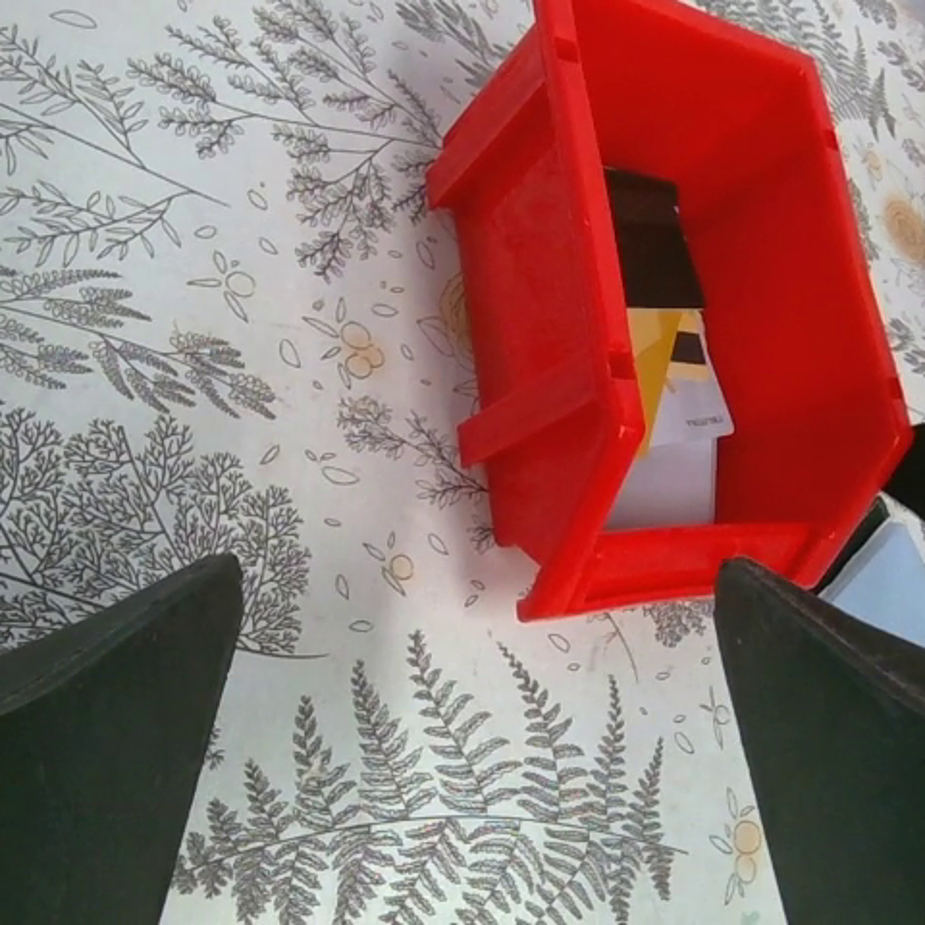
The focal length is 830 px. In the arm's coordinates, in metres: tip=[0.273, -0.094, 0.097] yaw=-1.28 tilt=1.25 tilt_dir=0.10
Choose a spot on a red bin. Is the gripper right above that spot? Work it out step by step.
Red bin: pixel (638, 87)
Going straight down, the gripper lands at: (314, 633)
Error right in the image ≈ 0.079 m
Error up in the image ≈ 0.177 m
Image right, in the arm's axes = (cos(yaw), sin(yaw)) = (cos(-1.28), sin(-1.28)) = (0.287, -0.958)
Image up, in the arm's axes = (-sin(yaw), cos(yaw)) = (0.958, 0.287)
Move = error right · image right + error up · image up = 0.079 · (0.287, -0.958) + 0.177 · (0.958, 0.287) = (0.192, -0.025) m
Target = tip + move = (0.273, -0.094) + (0.192, -0.025) = (0.465, -0.119) m
Distance to move = √(0.192² + (-0.025)²) = 0.194 m
Lined up (within 0.02 m)? 0.194 ≥ 0.02, so no
